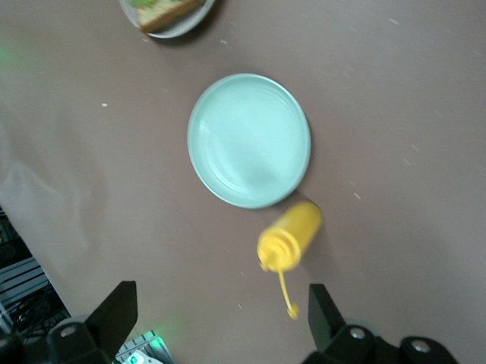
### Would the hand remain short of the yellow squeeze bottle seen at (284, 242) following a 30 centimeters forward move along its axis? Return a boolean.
False

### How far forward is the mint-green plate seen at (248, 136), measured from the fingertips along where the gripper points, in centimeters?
30.9

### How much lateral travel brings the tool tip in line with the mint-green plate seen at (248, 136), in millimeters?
20 to the right

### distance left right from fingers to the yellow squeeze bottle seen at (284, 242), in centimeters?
5.5 to the right

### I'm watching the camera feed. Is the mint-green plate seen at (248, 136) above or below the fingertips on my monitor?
Above

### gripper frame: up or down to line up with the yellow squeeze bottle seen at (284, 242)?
down

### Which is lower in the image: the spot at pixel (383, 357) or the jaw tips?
The spot at pixel (383, 357)

